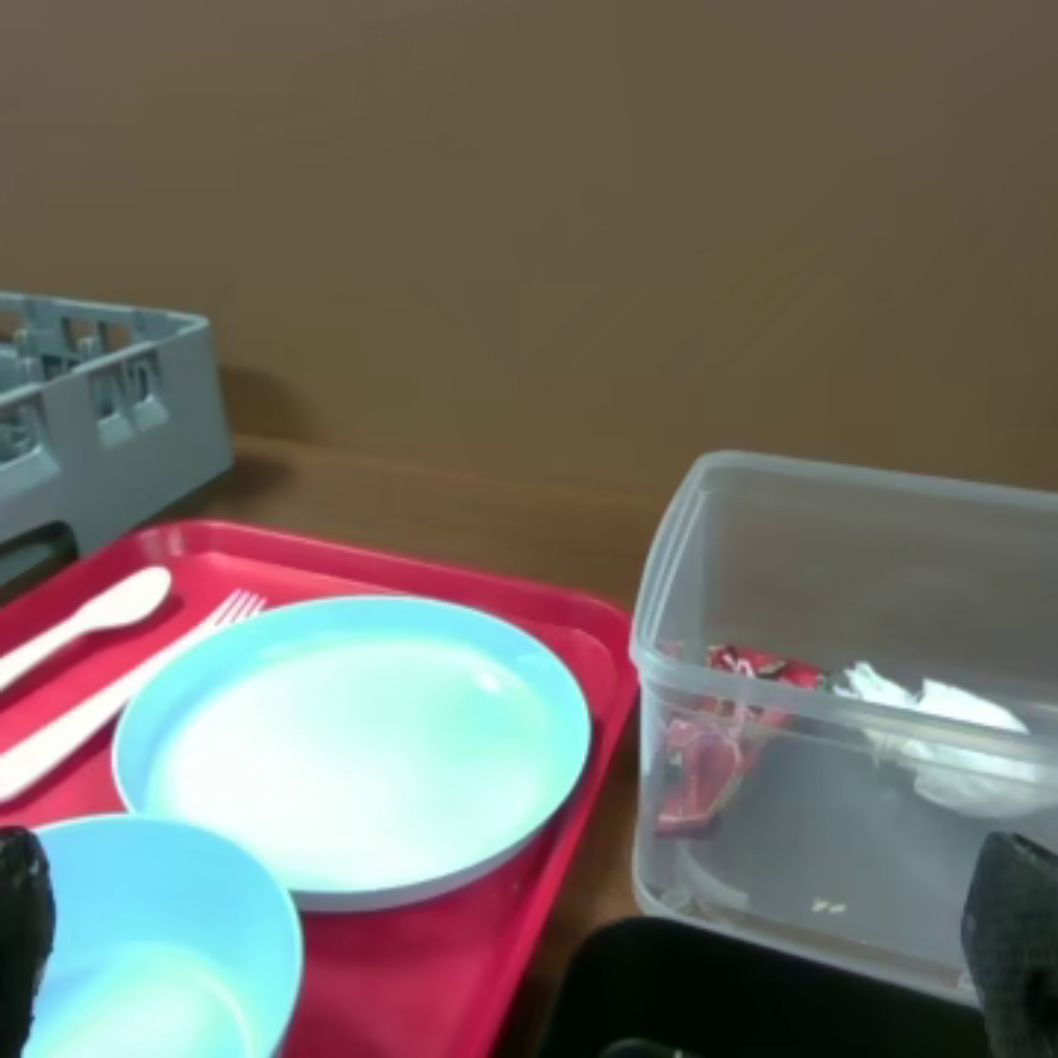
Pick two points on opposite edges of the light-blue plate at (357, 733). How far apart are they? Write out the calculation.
Real size ≈ 17.9 cm
Edge pixels: (116, 753), (586, 753)
Size in the image = 586 - 116 = 470 px
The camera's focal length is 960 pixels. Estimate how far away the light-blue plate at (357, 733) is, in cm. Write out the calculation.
Distance = focal length * real size / size in the image = 960 * 17.9 / 470 = 36.6 cm
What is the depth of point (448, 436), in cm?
66.6
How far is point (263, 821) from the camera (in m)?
0.349
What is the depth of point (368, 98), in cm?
58.9
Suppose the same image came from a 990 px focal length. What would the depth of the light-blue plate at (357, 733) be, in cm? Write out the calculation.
Distance = focal length * real size / size in the image = 990 * 17.9 / 470 = 37.7 cm
